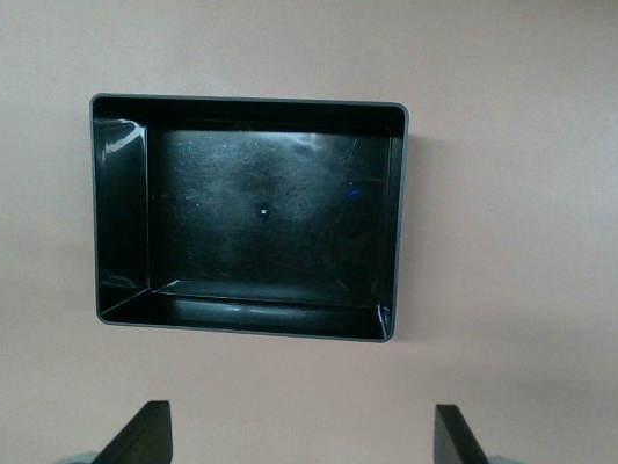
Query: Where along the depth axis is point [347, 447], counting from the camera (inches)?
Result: 22.7 inches.
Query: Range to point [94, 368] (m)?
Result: 0.610 meters.
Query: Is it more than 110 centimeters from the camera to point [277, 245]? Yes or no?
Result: No.
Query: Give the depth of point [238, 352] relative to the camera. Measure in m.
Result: 0.583 meters.
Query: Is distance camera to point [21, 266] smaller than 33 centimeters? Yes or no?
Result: No.
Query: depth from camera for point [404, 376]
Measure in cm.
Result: 55.8 centimeters.
